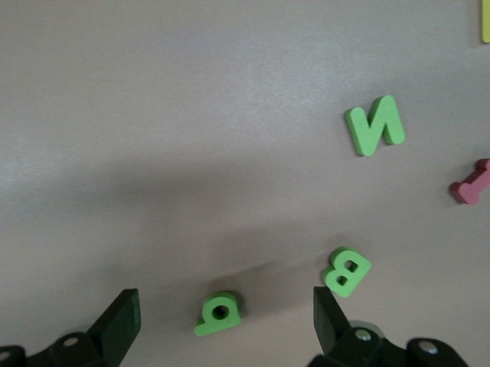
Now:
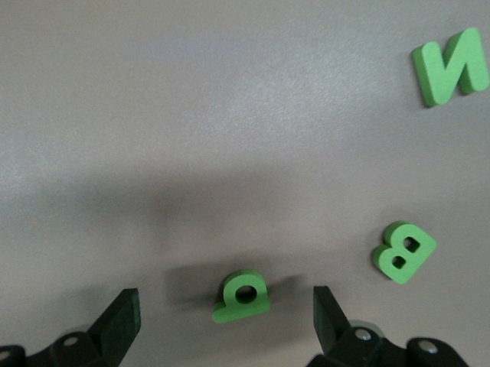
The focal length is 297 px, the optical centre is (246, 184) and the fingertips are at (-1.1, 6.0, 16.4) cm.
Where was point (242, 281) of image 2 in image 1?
[218, 302]
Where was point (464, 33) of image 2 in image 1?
[383, 98]
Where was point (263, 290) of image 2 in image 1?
[235, 309]
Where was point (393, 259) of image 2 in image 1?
[337, 278]
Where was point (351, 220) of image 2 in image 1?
[304, 246]
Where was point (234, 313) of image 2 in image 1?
[212, 327]
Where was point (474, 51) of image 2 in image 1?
[391, 113]
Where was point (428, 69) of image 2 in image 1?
[356, 128]
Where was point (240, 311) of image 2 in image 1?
[217, 325]
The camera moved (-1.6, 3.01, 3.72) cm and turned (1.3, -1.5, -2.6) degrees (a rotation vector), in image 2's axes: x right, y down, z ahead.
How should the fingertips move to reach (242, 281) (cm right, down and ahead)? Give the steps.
Match in image 1: (218, 302)
Lens distortion: small
Corrected for the turn = (218, 302) rotated by (-1.3, 1.5, 2.6) degrees = (220, 308)
Parallax in y = 308 - 281 = 27 px
Pixels from centre = 308 - 184 = 124 px
Depth = (focal length · move down - pixels from centre · move ahead) / parallax = (297 · 3.01 - 124 · 3.72) / 27 = (893.97 - 461.28) / 27 = 432.69 / 27 = 16.0 cm
Right of the camera = (x - centre x) · depth / focal length = (242 - 246) · 16.0 / 297 = -0.2 cm
Down from the camera = (y - centre y) · depth / focal length = (281 - 184) · 16.0 / 297 = 5.2 cm
From the fingertips = (right, down, depth) - fingertips = (-0.2, 5.2, 16.0) - (-1.1, 6.0, 16.4) = (0.9, -0.8, -0.4) cm
Between the fingers? yes
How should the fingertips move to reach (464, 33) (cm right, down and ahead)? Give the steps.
Match in image 1: (383, 98)
Lens distortion: small
Corrected for the turn = (383, 98) rotated by (-1.3, 1.5, 2.6) degrees = (395, 111)
Parallax in y = 111 - 33 = 78 px
Pixels from centre = 111 - 184 = -73 px
Depth = (focal length · move down - pixels from centre · move ahead) / parallax = (297 · 3.01 - (-73) · 3.72) / 78 = (893.97 - (-271.56)) / 78 = 1165.53 / 78 = 14.9 cm
Right of the camera = (x - centre x) · depth / focal length = (464 - 246) · 14.9 / 297 = 10.9 cm
Down from the camera = (y - centre y) · depth / focal length = (33 - 184) · 14.9 / 297 = -7.6 cm
From the fingertips = (right, down, depth) - fingertips = (10.9, -7.6, 14.9) - (-1.1, 6.0, 16.4) = (12.0, -13.6, -1.5) cm
Between the fingers? no
